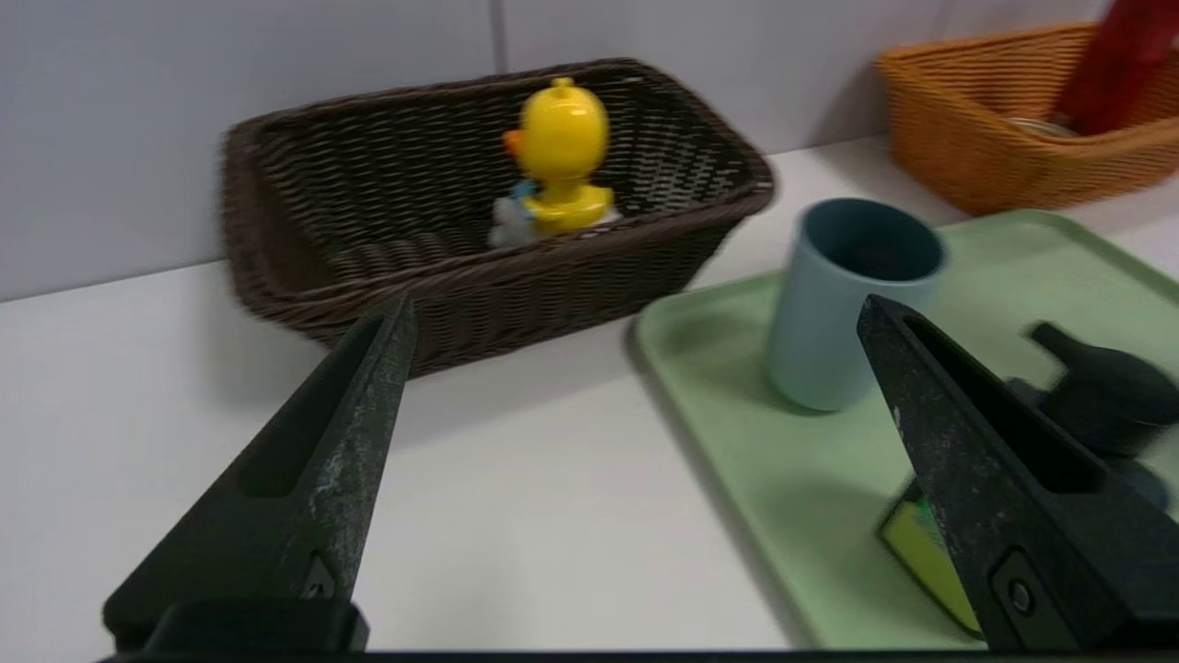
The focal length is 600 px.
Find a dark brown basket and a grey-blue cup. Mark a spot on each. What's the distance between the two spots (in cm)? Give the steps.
Dark brown basket: at (366, 176), depth ≈ 41.2 cm
Grey-blue cup: at (869, 251), depth ≈ 32.1 cm
Difference across the image ≈ 31.3 cm
Depth difference = 41.2 - 32.1 = 9.1 cm
Total distance = sqrt(difference across the image^2 + depth difference^2) = sqrt(31.3^2 + 9.1^2) = 32.6 cm
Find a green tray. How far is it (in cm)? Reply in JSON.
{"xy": [808, 472], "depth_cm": 31.2}
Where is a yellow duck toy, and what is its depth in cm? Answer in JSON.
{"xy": [554, 203], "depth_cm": 37.7}
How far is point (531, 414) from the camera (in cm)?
34.0
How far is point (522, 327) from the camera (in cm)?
35.8
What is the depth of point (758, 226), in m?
0.468
